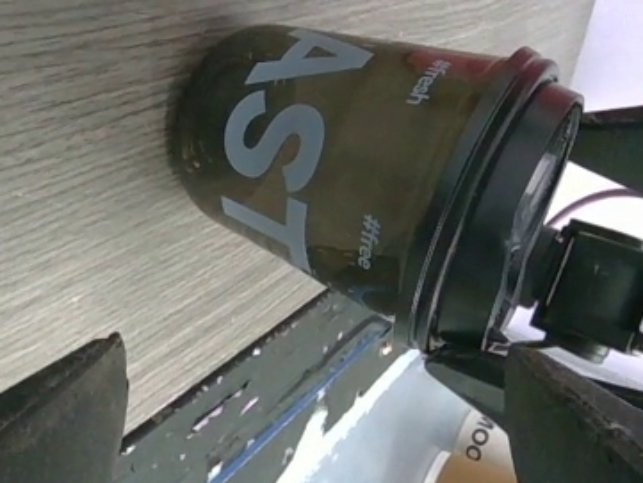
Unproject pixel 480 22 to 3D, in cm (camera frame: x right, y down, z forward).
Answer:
(9.3, -12.9, 45.4)

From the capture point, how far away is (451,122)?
0.19 meters

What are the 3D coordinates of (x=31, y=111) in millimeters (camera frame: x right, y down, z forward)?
(-70, -31, 186)

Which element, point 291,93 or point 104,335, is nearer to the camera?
point 291,93

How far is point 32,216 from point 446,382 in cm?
11.8

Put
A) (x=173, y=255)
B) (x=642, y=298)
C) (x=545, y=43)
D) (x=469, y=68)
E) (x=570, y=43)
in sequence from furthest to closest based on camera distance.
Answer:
(x=570, y=43) > (x=545, y=43) > (x=642, y=298) > (x=173, y=255) > (x=469, y=68)

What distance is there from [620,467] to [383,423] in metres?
0.50

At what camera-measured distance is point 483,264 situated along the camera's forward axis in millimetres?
188

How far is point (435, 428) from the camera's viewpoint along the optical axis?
75.7 centimetres

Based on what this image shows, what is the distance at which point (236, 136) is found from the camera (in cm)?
22.1

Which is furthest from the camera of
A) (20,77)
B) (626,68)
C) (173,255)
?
(626,68)

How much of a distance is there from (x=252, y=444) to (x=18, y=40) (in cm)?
24.9

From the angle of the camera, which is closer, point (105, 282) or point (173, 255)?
point (105, 282)

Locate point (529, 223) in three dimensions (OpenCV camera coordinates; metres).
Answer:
(0.054, -0.005, 0.201)

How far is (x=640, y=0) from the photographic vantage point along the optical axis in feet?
2.44

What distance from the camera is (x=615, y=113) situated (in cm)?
22.5

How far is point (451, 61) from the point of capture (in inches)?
8.05

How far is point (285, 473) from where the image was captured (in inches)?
16.65

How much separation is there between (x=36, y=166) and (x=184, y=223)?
7.2 cm

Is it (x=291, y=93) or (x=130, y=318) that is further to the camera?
(x=130, y=318)

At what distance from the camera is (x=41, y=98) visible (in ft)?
0.62

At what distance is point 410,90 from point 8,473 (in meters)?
0.14

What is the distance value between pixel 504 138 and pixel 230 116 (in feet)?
0.26
